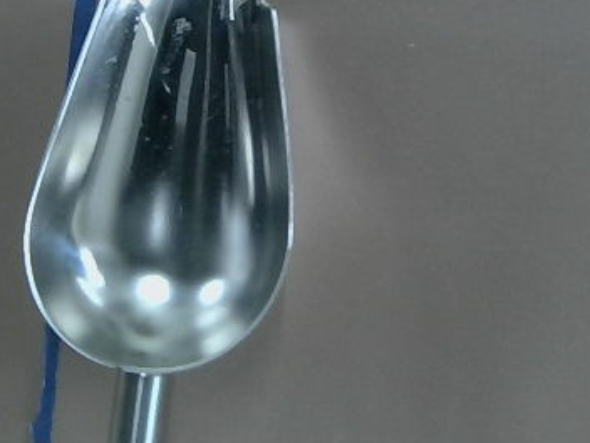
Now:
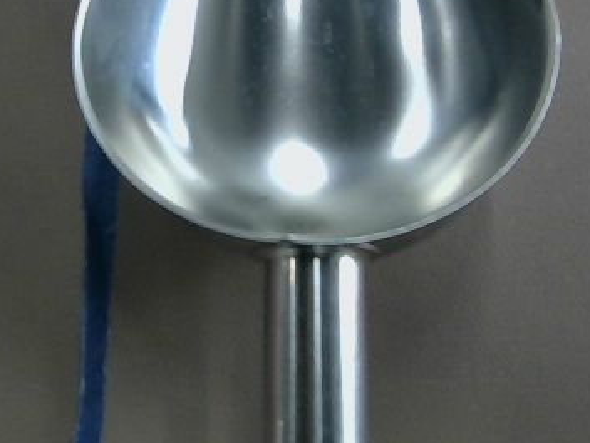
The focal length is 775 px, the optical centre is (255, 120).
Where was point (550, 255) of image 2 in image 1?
[315, 342]
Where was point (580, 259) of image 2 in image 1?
[333, 346]
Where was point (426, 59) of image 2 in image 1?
[248, 223]
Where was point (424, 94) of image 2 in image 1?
[243, 246]
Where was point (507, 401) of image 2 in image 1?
[277, 421]
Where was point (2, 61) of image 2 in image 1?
[2, 181]
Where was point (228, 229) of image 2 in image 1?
[115, 324]
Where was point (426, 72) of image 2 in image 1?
[246, 232]
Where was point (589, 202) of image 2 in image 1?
[344, 312]
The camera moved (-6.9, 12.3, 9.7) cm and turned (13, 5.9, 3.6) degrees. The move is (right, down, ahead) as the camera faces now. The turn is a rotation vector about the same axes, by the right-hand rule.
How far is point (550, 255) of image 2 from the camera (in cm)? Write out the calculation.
Same point in image 1: (315, 342)
Lens distortion: small
With the camera's turn undone = (315, 342) rotated by (-13, -5.9, -3.6) degrees = (258, 546)
Disparity in x = 258 - 550 = -292 px
Pixels from centre = 258 - 255 = 3 px
Depth = (focal length × move right - pixels from centre × move ahead) / disparity = (775 × (-6.9) - 3 × 9.7) / (-292) = (-5347.5 - 29.1) / (-292) = -5376.6 / (-292) = 18.4 cm
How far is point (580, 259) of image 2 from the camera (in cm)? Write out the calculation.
Same point in image 1: (333, 346)
Lens distortion: small
With the camera's turn undone = (333, 346) rotated by (-13, -5.9, -3.6) degrees = (278, 548)
Disparity in x = 278 - 580 = -302 px
Pixels from centre = 278 - 255 = 23 px
Depth = (focal length × move right - pixels from centre × move ahead) / disparity = (775 × (-6.9) - 23 × 9.7) / (-302) = (-5347.5 - 223.1) / (-302) = -5570.6 / (-302) = 18.4 cm
